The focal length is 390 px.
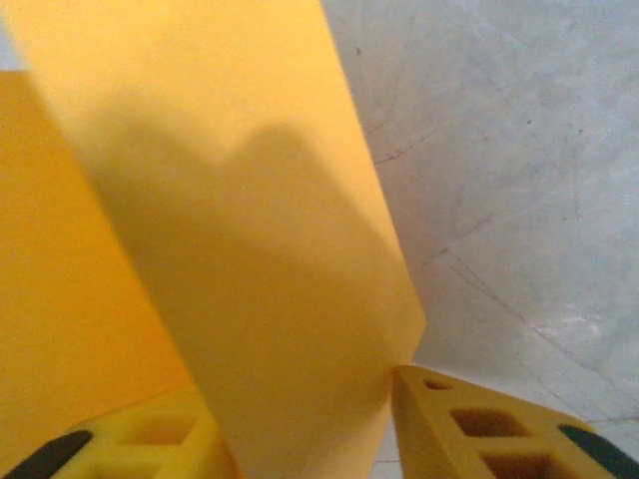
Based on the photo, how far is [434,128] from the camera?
0.255 feet

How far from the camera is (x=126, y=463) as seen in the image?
0.191 ft

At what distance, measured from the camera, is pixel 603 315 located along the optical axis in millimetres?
81

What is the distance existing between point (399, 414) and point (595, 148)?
0.066 m

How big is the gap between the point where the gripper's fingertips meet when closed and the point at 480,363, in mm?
39

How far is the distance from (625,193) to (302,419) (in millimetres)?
72

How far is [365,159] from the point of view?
0.079m

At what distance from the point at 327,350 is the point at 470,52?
0.060 m

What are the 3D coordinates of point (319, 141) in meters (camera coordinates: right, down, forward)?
(0.001, -0.017, 0.068)

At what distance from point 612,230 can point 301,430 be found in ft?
0.229

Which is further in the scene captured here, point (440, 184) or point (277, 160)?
point (440, 184)

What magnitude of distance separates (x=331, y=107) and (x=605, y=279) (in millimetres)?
65

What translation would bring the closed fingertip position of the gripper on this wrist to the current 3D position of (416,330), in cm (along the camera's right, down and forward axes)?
(2.3, -1.3, 0.2)

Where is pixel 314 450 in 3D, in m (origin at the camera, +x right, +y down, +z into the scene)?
(0.000, 0.039, 0.073)

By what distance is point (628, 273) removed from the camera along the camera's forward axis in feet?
0.253

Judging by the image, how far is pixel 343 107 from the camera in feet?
0.242

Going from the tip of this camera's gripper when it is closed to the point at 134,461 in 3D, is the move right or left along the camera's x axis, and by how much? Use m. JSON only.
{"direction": "left", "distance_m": 0.029}

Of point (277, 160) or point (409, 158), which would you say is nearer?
point (277, 160)

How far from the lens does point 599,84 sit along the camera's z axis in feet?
0.220

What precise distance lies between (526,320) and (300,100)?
0.068m

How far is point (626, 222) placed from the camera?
0.242 ft

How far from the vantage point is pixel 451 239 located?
0.279ft

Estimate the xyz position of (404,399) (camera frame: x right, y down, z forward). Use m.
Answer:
(0.018, 0.032, 0.080)
